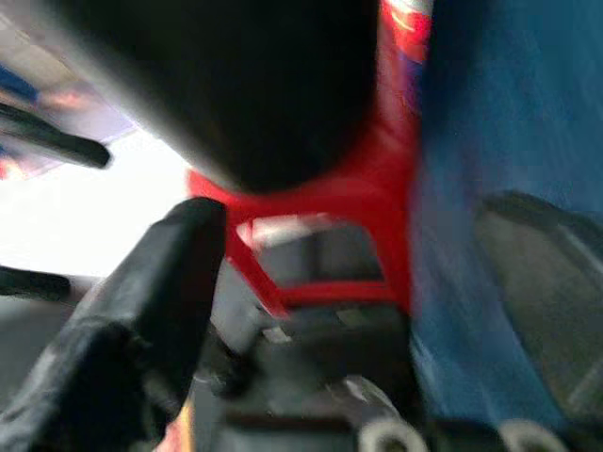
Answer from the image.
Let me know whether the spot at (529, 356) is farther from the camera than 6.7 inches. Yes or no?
no
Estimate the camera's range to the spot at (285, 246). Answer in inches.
33.0 inches
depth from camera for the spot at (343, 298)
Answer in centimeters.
78.1 centimeters
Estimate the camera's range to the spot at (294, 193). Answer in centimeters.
42.1 centimeters
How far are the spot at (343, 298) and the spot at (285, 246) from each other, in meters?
0.171 meters
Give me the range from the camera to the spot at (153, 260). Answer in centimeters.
6.5 centimeters
